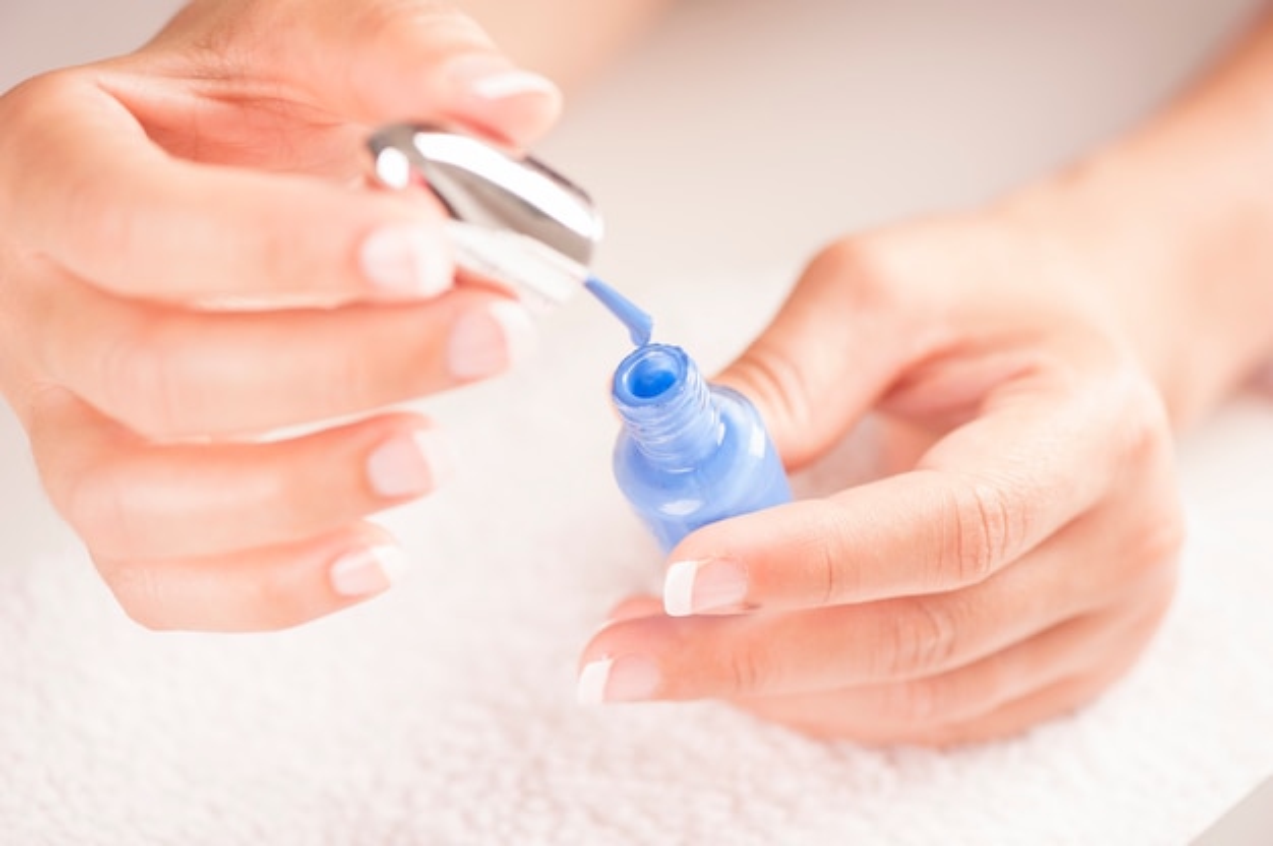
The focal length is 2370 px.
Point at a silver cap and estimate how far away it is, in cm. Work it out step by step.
Pixel: (497, 208)
Edge pixels: (381, 129), (586, 269)
Size in pixels = √((586 − 381)² + (269 − 129)²) = 248 px
Actual size ≈ 2.9 cm
Depth = focal length × actual size / size in pixels = 2370 × 2.9 / 248 = 27.7 cm
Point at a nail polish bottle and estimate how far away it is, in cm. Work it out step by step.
Pixel: (688, 446)
Edge pixels: (627, 356), (735, 515)
Size in pixels = √((735 − 627)² + (515 − 356)²) = 192 px
Actual size ≈ 2.5 cm
Depth = focal length × actual size / size in pixels = 2370 × 2.5 / 192 = 30.9 cm
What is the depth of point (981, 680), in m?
0.343
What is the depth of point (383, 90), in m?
0.293
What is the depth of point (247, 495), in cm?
28.6
